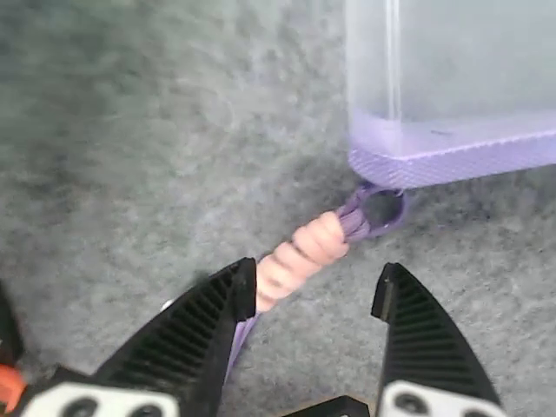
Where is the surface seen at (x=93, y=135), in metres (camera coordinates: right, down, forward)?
(-0.060, -0.023, 0.123)

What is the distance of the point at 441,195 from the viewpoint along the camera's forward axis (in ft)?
0.433

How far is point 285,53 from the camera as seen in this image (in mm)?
114

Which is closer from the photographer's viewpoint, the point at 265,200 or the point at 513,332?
the point at 265,200

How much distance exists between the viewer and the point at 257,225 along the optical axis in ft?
0.443

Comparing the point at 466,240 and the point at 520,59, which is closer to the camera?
the point at 520,59

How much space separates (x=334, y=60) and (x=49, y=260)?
119mm

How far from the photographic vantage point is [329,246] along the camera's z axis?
0.129 meters

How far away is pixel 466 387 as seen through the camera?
0.080 meters

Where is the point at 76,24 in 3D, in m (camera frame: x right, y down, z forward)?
(-0.060, -0.052, 0.111)

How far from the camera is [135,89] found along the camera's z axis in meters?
0.118

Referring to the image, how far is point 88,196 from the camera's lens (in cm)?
13.1

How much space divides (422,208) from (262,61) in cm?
7.1

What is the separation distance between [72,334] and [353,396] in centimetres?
11.7

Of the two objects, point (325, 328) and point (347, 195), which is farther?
point (325, 328)

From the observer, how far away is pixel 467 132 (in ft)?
0.397

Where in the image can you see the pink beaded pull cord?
[301, 253]

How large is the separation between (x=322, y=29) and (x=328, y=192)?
49 mm
